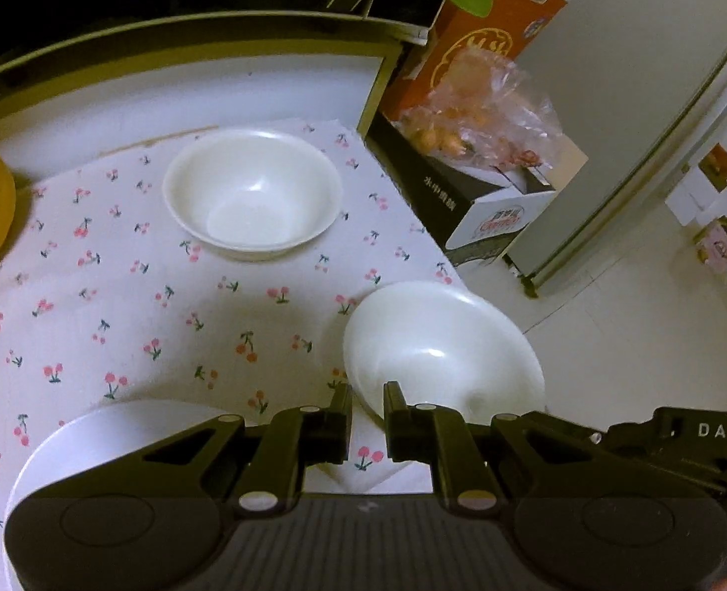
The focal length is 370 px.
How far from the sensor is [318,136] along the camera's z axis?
321mm

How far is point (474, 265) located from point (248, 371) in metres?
0.602

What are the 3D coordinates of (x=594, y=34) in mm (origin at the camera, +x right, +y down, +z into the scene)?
(375, -432, 404)

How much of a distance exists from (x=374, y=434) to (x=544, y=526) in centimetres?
15.8

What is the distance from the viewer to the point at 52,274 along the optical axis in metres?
0.180

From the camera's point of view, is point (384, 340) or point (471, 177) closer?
point (384, 340)

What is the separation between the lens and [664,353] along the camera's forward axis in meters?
0.884

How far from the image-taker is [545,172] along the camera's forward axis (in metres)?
0.603

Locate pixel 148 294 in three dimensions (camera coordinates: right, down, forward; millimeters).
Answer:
(-130, -2, 198)

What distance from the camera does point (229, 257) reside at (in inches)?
9.08

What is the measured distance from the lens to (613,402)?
69.8 cm

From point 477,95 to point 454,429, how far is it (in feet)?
1.708

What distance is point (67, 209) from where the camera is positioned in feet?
0.676

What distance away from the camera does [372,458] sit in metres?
0.191

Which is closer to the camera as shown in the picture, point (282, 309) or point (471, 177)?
point (282, 309)

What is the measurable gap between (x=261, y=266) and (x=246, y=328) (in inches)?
1.79

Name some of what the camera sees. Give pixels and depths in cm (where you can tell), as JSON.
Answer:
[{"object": "white bowl", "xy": [253, 192], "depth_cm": 26.0}, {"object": "cherry-print tablecloth", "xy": [121, 317], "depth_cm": 18.5}, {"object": "white round dish", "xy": [86, 441], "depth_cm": 11.3}, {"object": "fridge", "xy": [668, 118]}]

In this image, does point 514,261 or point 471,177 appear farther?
point 514,261
